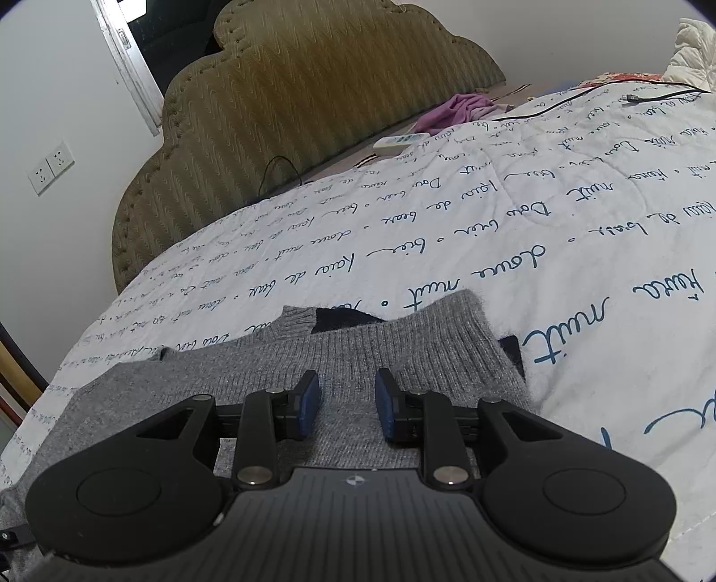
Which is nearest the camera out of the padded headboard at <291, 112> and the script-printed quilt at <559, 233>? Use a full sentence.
Between the padded headboard at <291, 112> and the script-printed quilt at <559, 233>, the lens is nearest to the script-printed quilt.
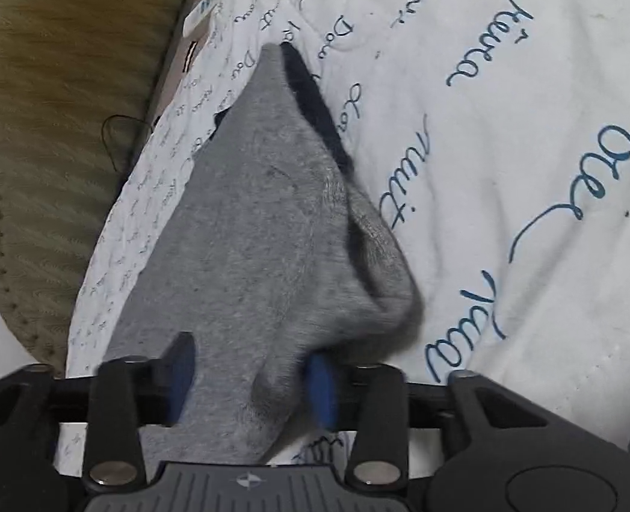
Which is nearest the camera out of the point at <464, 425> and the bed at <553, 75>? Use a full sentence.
Between the point at <464, 425> and the bed at <553, 75>, the lens is nearest to the point at <464, 425>.
